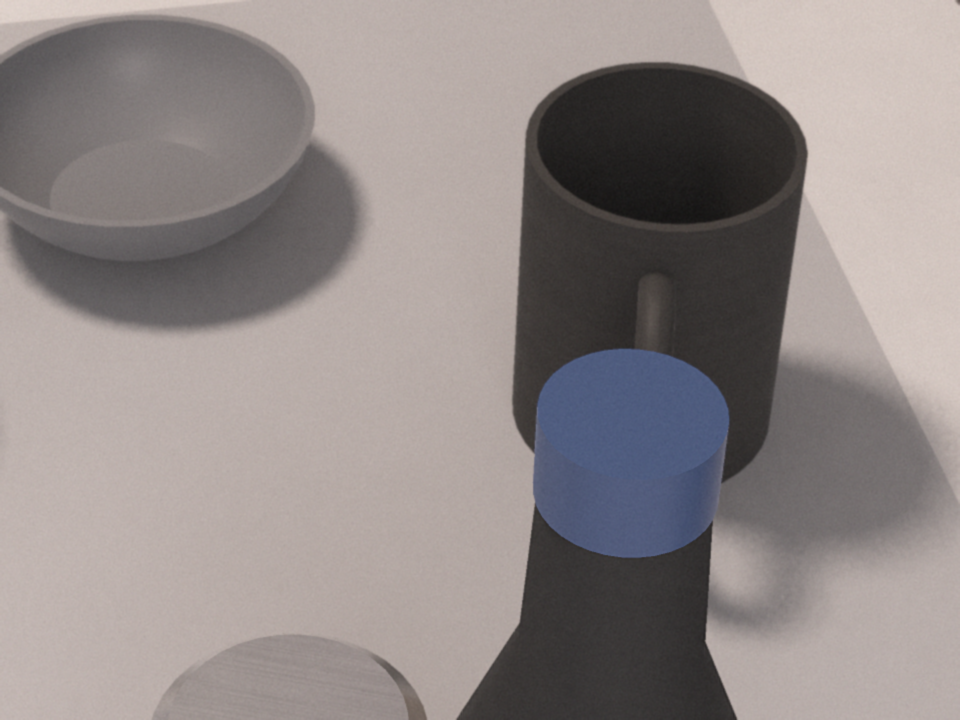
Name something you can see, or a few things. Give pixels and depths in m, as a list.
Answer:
- bowl (147, 134): 0.815 m

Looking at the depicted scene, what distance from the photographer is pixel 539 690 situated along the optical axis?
16.44 inches

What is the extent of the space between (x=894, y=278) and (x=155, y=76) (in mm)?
248

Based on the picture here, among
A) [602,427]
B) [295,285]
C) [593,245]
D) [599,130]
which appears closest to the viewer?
[602,427]

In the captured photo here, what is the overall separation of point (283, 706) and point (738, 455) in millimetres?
264

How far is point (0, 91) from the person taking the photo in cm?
79.2

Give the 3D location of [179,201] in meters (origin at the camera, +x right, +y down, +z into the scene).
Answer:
(-0.095, -0.050, 0.791)

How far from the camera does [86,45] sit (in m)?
0.810

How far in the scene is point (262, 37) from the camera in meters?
0.868

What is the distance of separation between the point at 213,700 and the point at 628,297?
222 mm

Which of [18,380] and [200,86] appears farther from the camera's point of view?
[200,86]

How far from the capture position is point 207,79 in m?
0.815

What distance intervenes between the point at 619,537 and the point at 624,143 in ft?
1.100

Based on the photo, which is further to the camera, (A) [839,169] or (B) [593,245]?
(A) [839,169]

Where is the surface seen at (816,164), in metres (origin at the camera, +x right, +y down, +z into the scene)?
(0.111, -0.065, 0.823)

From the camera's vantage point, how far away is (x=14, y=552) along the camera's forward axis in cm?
68.1

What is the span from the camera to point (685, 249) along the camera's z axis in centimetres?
64.3

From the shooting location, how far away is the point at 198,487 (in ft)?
2.301
